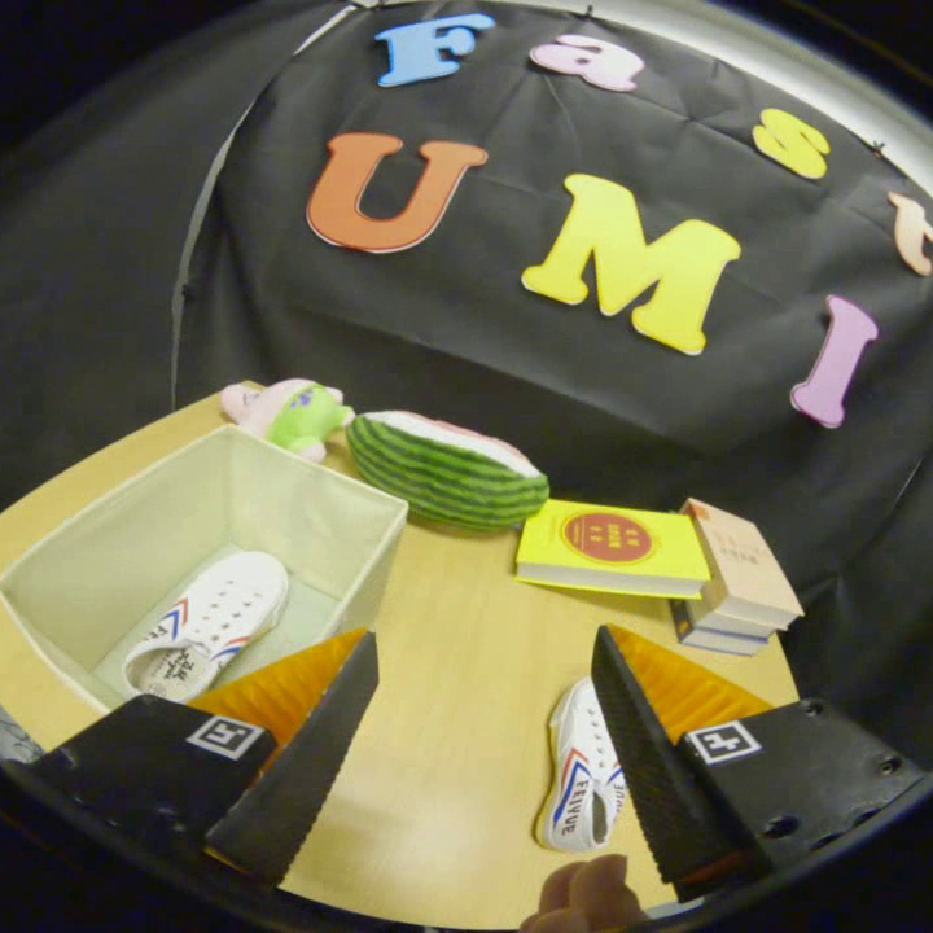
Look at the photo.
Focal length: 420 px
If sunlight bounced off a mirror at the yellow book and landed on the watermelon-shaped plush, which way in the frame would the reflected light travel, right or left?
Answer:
Left.
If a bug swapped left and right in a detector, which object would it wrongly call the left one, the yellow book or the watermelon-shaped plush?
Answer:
The yellow book.
